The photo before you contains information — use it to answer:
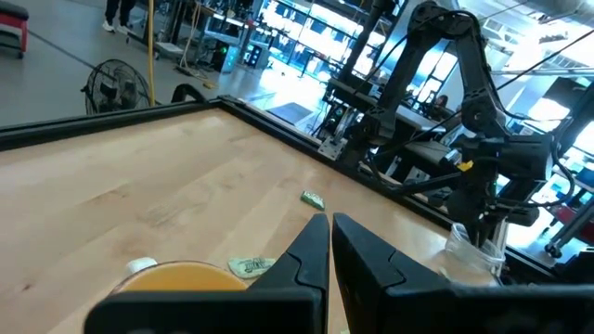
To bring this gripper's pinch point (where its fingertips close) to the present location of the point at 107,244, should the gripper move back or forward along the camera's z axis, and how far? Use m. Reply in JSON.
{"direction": "forward", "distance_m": 0.176}

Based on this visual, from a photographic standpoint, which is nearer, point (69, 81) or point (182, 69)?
point (69, 81)

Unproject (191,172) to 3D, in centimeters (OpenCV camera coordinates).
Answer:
(-16.5, 0.3, 46.0)

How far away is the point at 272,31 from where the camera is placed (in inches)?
167.95

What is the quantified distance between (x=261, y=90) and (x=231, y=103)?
10.098 feet

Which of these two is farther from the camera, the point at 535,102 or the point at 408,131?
the point at 535,102

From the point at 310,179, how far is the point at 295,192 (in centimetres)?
8.8

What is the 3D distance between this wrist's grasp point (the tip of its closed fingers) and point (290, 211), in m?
0.381

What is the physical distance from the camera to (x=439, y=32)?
0.599m

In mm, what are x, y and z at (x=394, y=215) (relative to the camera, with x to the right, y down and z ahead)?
(208, 100, 654)

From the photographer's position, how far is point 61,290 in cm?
23.2

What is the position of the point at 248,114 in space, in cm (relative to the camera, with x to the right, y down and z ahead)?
(-13.2, -14.3, 77.6)

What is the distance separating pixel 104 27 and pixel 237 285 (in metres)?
4.912

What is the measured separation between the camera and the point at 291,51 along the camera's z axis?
4.288 m

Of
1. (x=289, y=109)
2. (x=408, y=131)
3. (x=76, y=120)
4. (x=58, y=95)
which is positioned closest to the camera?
(x=76, y=120)

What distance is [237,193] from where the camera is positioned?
0.463 meters

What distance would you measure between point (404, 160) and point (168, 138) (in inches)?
35.30

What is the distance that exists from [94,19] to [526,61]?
18.824ft

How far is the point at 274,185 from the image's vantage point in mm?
539

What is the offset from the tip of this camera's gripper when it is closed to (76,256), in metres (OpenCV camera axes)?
(-0.206, 0.057, 0.152)

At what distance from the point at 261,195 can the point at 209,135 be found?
0.194 metres

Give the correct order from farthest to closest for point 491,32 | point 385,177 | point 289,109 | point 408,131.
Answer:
point 491,32, point 289,109, point 408,131, point 385,177

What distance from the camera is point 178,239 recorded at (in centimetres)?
33.0

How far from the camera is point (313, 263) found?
68 millimetres

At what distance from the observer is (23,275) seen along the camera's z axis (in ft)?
0.755

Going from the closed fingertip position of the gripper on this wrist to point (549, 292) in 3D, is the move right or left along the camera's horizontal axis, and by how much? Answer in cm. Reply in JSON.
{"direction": "right", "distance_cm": 1.9}

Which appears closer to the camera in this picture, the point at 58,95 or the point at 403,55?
the point at 403,55
